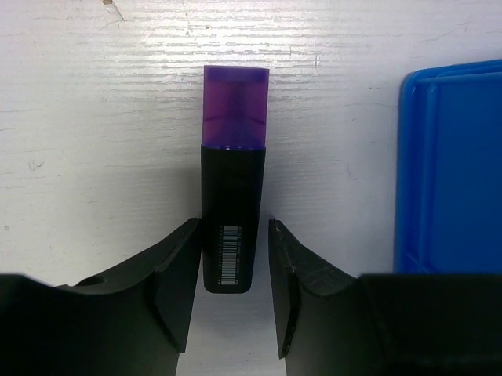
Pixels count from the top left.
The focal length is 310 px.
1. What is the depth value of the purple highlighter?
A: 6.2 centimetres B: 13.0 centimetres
B: 13.0 centimetres
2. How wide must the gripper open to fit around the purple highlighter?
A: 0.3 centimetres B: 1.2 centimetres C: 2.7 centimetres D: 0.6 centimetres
C: 2.7 centimetres
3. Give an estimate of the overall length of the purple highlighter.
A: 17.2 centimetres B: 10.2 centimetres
B: 10.2 centimetres
